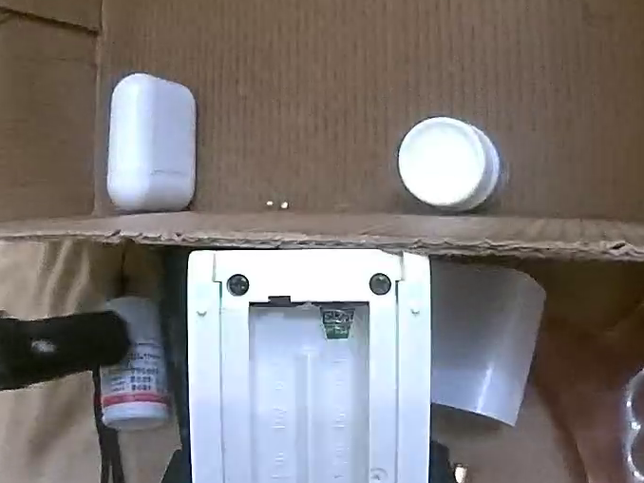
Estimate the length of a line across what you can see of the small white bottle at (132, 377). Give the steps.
Real size ≈ 5.0 cm
Edges: (125, 296), (138, 429)
Size in pixels = √((138 - 125)² + (429 - 296)²) = 134 px
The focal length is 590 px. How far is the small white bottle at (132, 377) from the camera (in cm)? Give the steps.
Distance = focal length × real size / size in pixels = 590 × 5.0 / 134 = 22.0 cm
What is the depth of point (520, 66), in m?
0.174
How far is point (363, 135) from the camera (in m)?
0.202
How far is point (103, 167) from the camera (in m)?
0.259
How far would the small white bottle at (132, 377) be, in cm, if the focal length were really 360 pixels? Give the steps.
Distance = focal length × real size / size in pixels = 360 × 5.0 / 134 = 13.4 cm
